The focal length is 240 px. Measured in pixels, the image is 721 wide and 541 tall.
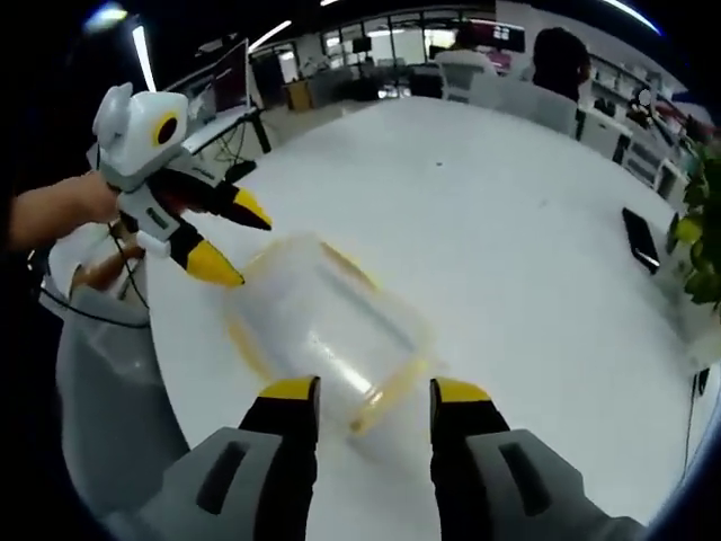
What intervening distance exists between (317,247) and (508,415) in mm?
294

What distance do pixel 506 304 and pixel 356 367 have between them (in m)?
0.166

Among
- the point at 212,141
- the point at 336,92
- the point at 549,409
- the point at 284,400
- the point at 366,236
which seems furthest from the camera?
the point at 336,92

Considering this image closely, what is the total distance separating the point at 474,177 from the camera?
0.370 meters

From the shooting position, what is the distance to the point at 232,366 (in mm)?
222

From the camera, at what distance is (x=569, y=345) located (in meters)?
0.178

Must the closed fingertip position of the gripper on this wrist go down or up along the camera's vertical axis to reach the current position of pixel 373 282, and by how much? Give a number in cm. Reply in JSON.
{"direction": "up", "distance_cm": 4.6}

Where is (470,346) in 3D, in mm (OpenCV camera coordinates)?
(94, 68, 204)

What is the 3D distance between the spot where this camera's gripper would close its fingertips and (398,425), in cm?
8.6

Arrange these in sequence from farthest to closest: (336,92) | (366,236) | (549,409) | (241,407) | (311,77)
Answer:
1. (336,92)
2. (311,77)
3. (366,236)
4. (241,407)
5. (549,409)

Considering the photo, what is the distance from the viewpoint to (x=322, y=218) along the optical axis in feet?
1.147

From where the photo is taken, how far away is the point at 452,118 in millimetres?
598

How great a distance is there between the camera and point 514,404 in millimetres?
162

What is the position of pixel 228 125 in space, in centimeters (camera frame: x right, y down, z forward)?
(-40.3, -42.1, 49.1)

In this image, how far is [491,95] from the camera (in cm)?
67.0

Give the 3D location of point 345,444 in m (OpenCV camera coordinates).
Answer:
(-0.021, 0.146, 0.166)

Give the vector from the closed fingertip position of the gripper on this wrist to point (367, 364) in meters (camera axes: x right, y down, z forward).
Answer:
(-0.014, 0.028, 0.082)

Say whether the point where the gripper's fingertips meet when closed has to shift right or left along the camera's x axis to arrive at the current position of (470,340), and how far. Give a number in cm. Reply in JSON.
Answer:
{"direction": "right", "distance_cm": 8.4}

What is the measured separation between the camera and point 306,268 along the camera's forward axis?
11.51 inches

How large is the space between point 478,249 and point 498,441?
0.253 metres

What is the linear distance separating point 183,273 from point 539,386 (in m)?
0.540

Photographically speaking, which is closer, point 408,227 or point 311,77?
point 408,227

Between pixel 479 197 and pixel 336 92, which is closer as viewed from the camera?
pixel 479 197

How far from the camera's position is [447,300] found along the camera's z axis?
238 millimetres

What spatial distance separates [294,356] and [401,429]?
12.6 centimetres

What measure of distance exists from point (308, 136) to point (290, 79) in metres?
4.881

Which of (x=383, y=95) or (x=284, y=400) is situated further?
(x=383, y=95)
